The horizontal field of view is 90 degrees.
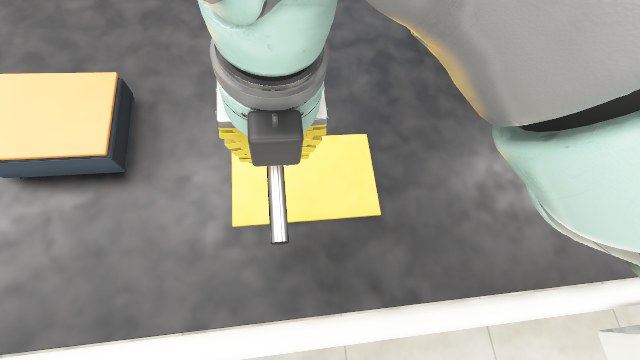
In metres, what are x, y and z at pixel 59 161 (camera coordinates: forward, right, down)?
(0.417, -0.340, -0.024)

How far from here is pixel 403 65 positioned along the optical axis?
59.9cm

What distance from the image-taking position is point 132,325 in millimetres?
399

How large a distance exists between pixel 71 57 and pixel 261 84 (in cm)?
53.7

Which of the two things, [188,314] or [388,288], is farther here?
[388,288]

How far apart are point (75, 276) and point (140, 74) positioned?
12.70 inches

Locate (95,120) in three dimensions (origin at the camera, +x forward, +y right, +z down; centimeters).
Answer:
(42.6, -30.0, -7.9)

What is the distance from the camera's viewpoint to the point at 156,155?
19.01 inches

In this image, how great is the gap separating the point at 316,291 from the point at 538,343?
135.9cm

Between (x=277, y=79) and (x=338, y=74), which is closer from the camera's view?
(x=277, y=79)

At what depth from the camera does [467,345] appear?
1279 millimetres

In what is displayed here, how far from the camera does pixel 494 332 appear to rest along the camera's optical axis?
1309 millimetres

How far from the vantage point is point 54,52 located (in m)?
0.528

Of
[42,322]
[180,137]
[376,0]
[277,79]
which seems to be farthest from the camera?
[180,137]

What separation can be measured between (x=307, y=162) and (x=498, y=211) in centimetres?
31.5

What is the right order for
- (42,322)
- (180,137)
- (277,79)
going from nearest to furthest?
(277,79) → (42,322) → (180,137)

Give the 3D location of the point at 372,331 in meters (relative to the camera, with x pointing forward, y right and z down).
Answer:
(0.304, 0.050, 0.144)

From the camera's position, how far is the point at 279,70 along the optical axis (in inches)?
6.37

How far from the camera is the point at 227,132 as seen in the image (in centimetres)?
24.0

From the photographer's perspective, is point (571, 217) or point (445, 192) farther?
point (445, 192)

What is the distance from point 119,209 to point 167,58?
10.61 inches

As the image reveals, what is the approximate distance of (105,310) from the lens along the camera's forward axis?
1.319ft

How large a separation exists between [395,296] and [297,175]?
0.737 feet
